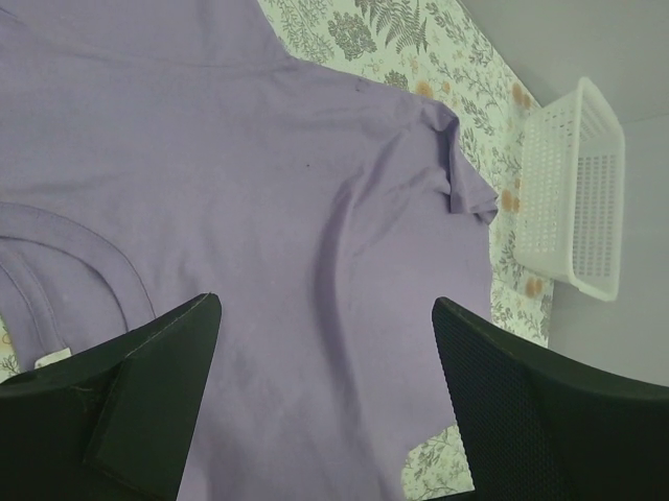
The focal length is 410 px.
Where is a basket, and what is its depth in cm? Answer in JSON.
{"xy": [570, 216], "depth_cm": 61.8}
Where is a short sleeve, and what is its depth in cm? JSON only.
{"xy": [189, 31], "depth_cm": 33.2}
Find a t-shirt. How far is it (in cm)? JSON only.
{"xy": [184, 161], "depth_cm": 33.0}
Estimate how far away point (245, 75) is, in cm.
36.7
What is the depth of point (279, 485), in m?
0.388
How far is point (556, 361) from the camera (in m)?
0.087
